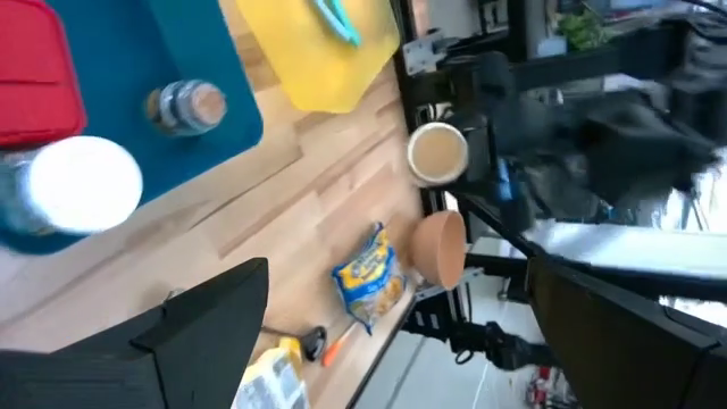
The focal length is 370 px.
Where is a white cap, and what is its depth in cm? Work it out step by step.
Position in the image: (83, 186)
Opposite edges: (82, 136), (82, 233)
Size in pixels = 233 − 136 = 97 px
Actual size ≈ 4.4 cm
Depth = focal length × actual size ÷ size in pixels = 370 × 4.4 ÷ 97 = 16.8 cm
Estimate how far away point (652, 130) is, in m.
0.28
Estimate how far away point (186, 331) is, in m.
0.07
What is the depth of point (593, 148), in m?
0.30
